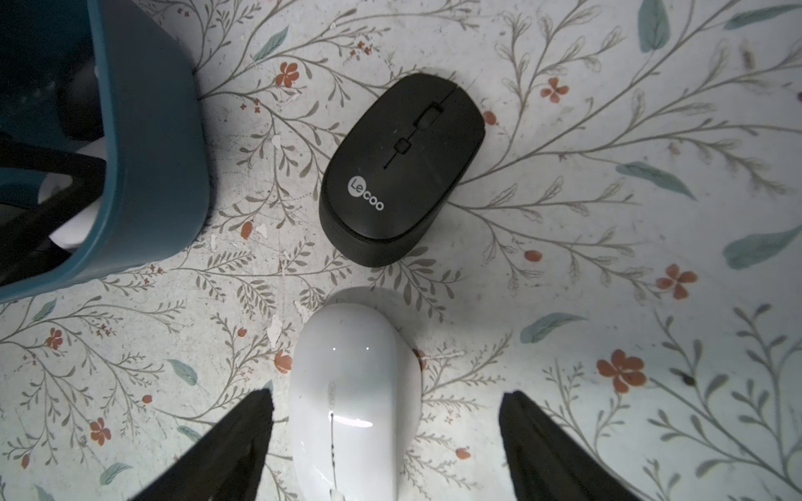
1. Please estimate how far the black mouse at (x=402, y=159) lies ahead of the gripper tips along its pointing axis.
7.0 centimeters or so.
